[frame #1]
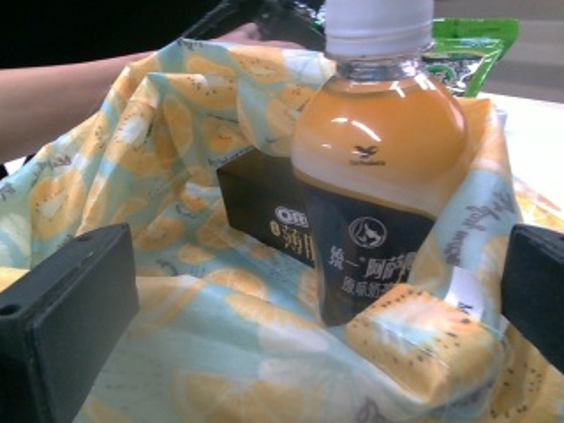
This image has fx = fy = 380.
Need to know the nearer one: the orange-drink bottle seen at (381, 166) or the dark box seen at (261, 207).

The orange-drink bottle

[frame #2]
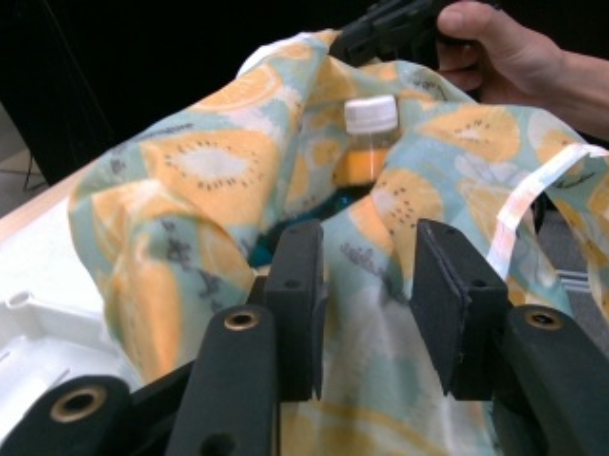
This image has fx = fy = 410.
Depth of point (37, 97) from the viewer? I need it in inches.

Approx. 49in

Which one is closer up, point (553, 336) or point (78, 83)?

Point (553, 336)

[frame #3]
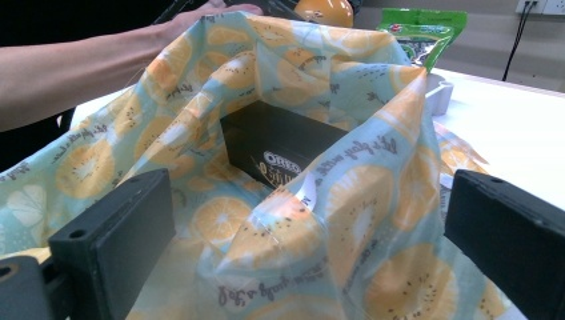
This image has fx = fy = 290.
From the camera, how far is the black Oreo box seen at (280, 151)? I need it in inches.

Approx. 9in

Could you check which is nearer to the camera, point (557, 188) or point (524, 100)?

Point (557, 188)

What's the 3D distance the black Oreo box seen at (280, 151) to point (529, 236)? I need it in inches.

Approx. 7in

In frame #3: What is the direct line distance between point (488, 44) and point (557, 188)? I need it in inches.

Approx. 51in

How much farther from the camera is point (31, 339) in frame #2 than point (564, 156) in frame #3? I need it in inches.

2in

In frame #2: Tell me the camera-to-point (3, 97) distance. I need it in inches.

Approx. 46in

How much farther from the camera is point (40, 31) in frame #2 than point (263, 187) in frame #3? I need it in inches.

37in

